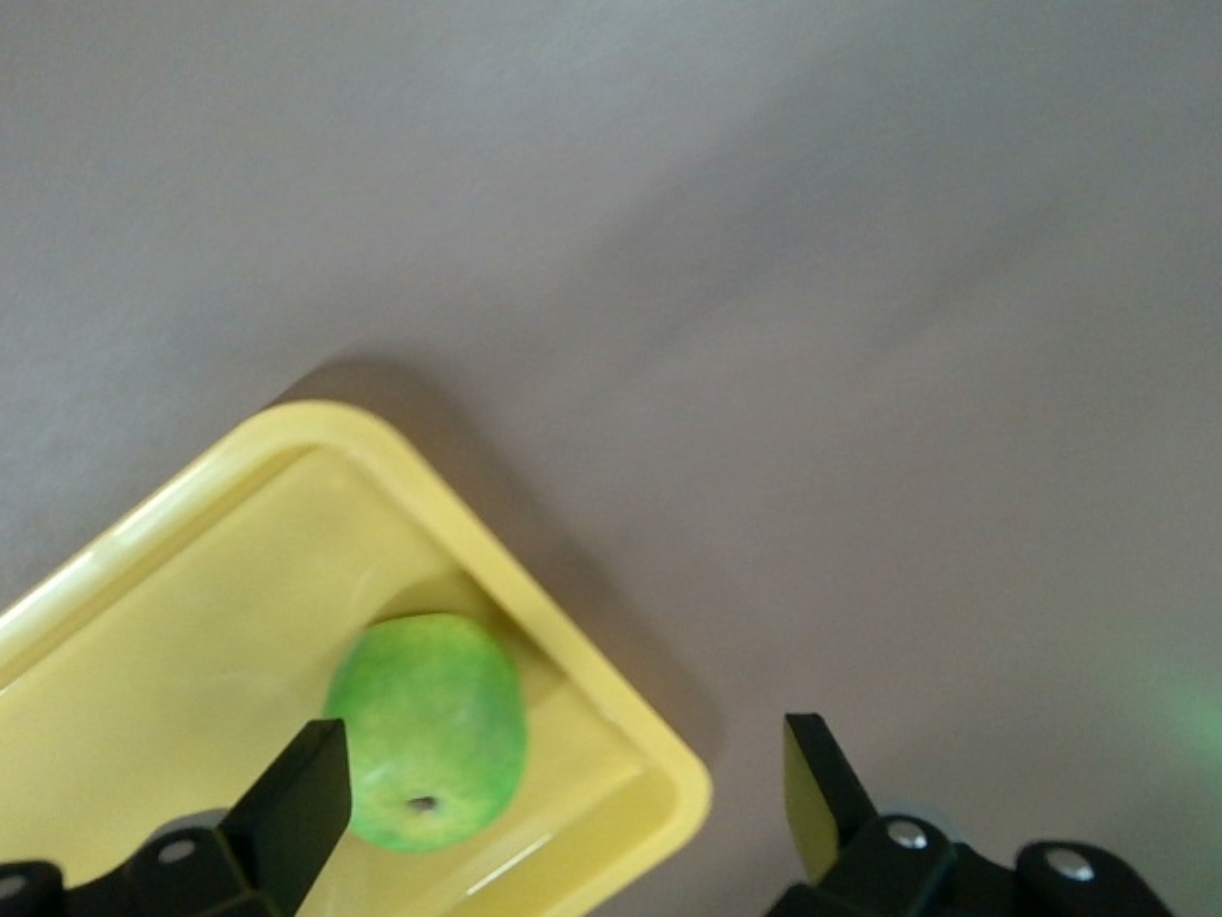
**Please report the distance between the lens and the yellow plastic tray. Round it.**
Somewhere near 0.29 metres.

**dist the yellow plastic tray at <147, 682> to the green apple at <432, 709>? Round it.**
Roughly 0.13 metres.

